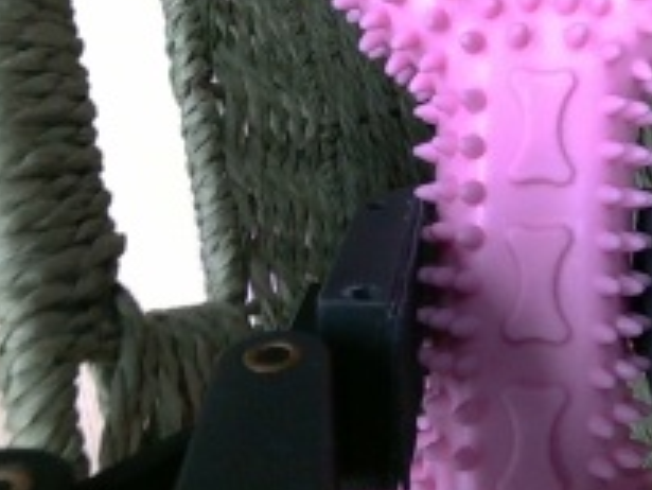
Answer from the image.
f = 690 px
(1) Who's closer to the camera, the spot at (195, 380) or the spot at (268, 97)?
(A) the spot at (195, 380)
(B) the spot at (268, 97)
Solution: (A) the spot at (195, 380)
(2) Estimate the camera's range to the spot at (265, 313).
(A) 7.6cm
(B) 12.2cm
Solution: (B) 12.2cm
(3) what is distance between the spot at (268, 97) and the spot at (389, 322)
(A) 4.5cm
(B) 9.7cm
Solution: (B) 9.7cm
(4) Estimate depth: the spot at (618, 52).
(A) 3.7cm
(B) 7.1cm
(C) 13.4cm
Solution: (B) 7.1cm
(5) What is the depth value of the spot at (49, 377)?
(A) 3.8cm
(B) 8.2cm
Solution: (B) 8.2cm
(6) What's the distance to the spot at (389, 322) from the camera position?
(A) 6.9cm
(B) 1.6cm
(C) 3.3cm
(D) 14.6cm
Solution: (A) 6.9cm
